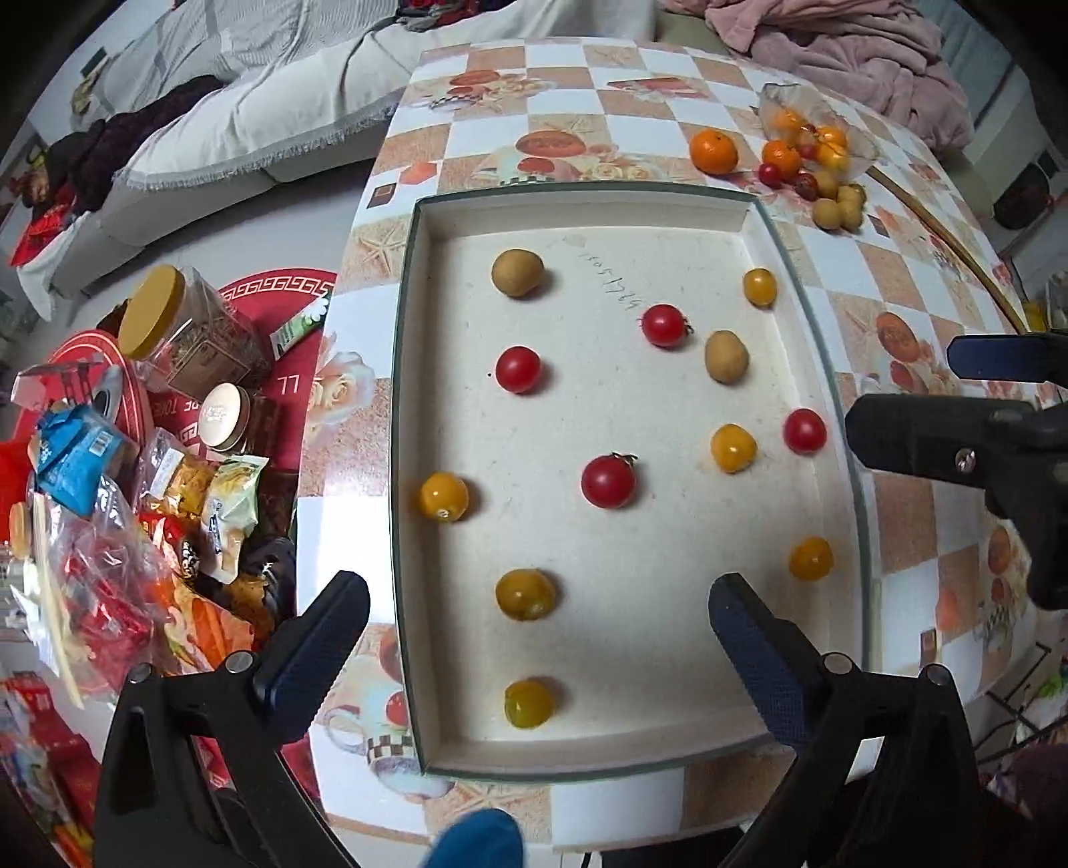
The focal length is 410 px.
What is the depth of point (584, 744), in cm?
15.6
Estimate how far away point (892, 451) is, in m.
0.07
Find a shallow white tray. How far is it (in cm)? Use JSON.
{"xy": [635, 664], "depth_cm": 16.7}
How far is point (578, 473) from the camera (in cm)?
18.8
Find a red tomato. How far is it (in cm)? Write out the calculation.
Pixel: (517, 372)
Edges: (507, 390), (528, 348)
Size in pixels = sqrt((528 - 507)^2 + (390 - 348)^2) = 47 px
Real size ≈ 2.1 cm
Distance = focal length * real size / size in pixels = 410 * 2.1 / 47 = 18.3 cm
